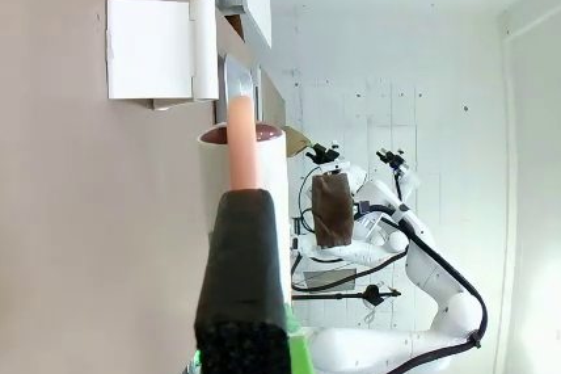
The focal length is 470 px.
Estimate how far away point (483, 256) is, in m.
4.057
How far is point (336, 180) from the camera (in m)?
0.986
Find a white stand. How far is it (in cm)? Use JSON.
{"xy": [161, 41], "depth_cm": 43.4}
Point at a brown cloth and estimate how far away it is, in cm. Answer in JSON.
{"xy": [330, 188], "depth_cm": 98.1}
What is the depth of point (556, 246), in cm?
298.4
